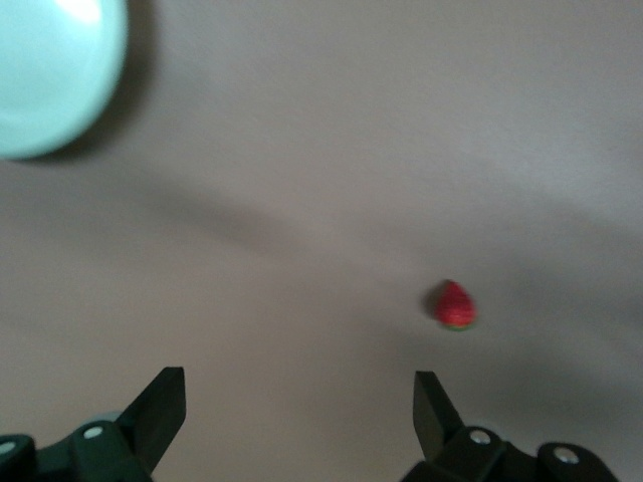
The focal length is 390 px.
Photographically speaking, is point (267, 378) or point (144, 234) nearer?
point (144, 234)

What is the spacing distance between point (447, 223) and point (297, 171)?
12.4cm

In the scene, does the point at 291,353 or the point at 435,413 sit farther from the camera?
the point at 291,353

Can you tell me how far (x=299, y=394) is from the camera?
0.349 metres

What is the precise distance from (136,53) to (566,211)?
1.123 feet

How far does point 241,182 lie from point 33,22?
17.4cm

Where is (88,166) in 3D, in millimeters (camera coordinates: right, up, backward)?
(-180, 61, -296)

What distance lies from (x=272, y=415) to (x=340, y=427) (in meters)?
0.063

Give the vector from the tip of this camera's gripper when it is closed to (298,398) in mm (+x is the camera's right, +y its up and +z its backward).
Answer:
(-13, -76, -186)

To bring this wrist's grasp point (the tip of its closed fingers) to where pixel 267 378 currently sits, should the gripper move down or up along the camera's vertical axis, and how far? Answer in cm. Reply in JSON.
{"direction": "down", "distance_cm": 5.6}

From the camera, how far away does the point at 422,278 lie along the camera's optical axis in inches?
12.55

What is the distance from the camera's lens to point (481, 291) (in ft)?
1.055

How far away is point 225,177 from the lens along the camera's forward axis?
29.8 centimetres

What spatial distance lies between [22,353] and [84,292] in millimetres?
88

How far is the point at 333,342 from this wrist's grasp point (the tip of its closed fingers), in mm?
173

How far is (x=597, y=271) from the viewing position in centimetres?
31.6

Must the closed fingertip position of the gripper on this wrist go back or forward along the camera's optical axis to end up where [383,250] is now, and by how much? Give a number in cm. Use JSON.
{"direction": "forward", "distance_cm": 14.8}

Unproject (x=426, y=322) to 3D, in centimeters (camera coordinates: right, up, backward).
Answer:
(8.6, -6.6, -32.9)

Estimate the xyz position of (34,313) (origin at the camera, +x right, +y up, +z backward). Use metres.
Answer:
(-0.249, -0.059, -0.331)

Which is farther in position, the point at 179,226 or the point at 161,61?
the point at 179,226

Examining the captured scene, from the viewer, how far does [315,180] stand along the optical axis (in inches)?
11.72

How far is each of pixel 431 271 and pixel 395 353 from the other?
80 millimetres

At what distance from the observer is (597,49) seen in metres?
0.271

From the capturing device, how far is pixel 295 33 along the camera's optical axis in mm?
271

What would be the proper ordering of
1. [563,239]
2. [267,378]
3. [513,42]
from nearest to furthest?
[513,42] → [563,239] → [267,378]

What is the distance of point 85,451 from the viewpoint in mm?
96

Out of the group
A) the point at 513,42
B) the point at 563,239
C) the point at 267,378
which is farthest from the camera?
the point at 267,378
